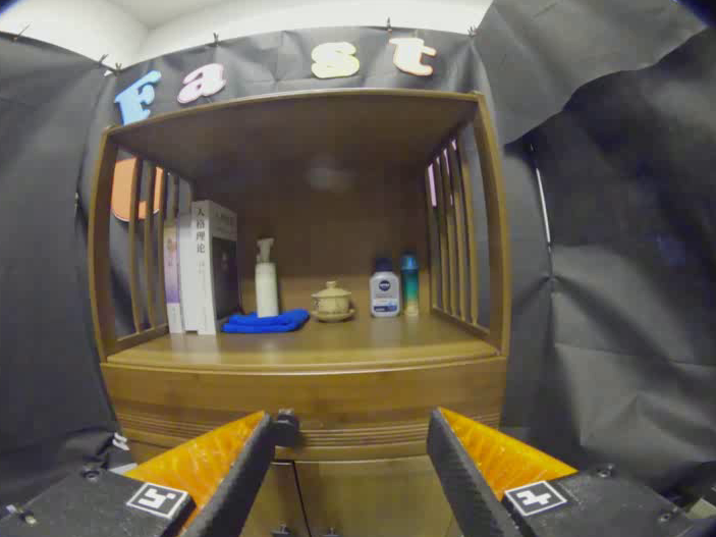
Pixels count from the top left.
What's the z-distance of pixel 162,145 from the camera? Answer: 44.8 cm
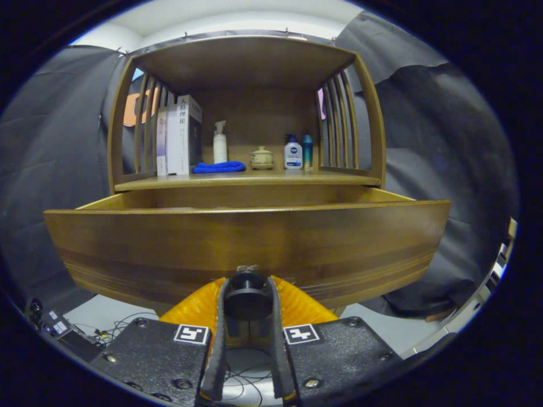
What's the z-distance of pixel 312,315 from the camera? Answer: 7.8 cm
